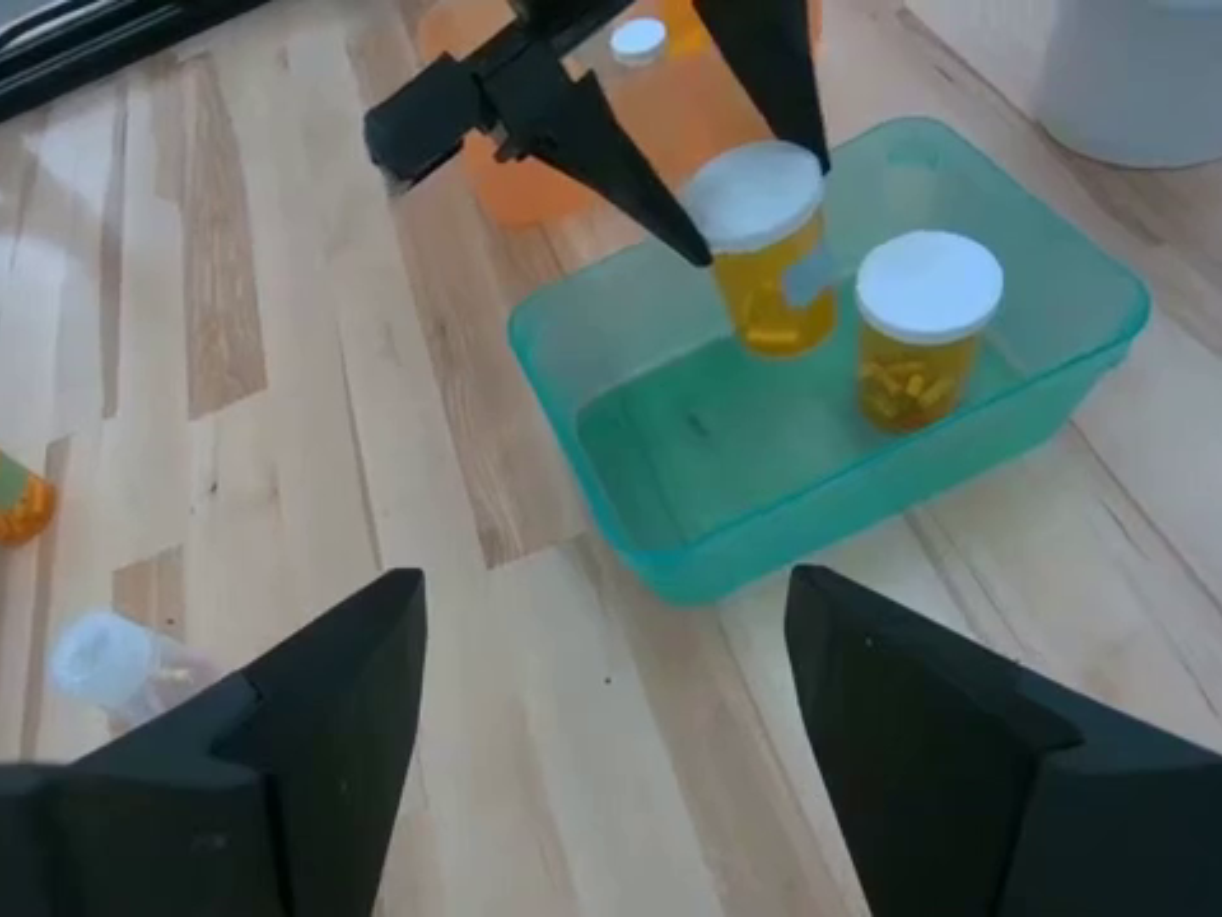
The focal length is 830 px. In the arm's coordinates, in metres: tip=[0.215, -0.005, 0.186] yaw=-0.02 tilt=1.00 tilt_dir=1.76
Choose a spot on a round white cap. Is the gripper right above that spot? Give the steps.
Round white cap: at (933, 276)
Going straight down, the gripper lands at: (738, 859)
Offset right in the picture: about 0.095 m
Offset up in the picture: about 0.165 m
Picture right, in the arm's axes = (cos(yaw), sin(yaw)) = (cos(-0.02), sin(-0.02)) = (1.000, -0.020)
Picture up, in the arm's axes = (-sin(yaw), cos(yaw)) = (0.020, 1.000)
Move = offset right * picture right + offset up * picture up = 0.095 * (1.000, -0.020) + 0.165 * (0.020, 1.000) = (0.098, 0.163) m
Goal = tip + move = (0.215, -0.005) + (0.098, 0.163) = (0.313, 0.158) m
Distance to move = sqrt(0.098^2 + 0.163^2) = 0.190 m
Lined up (within 0.02 m)? 0.190 >= 0.02, so no
